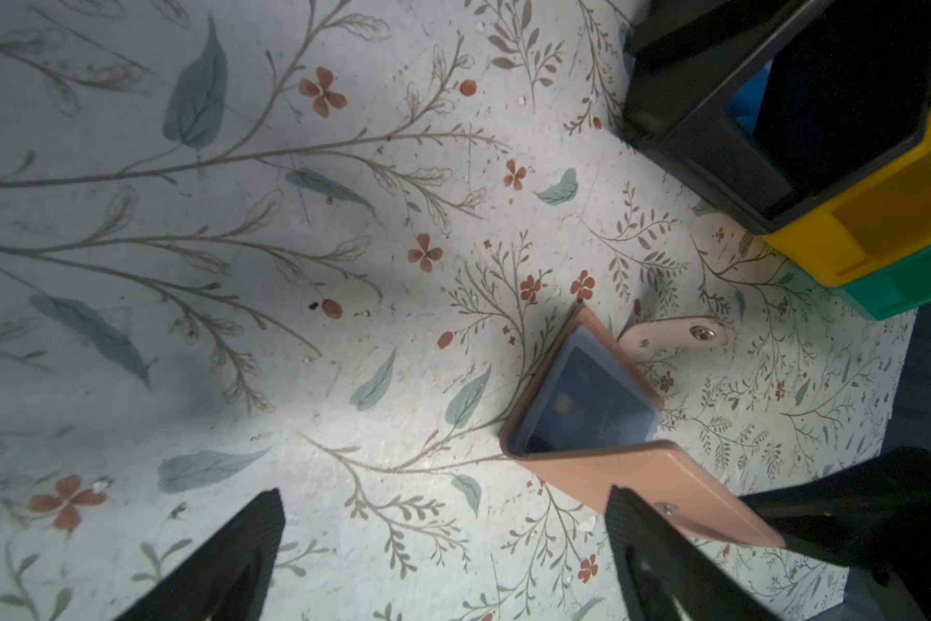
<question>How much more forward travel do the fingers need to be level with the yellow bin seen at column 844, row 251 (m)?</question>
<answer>0.160 m forward.</answer>
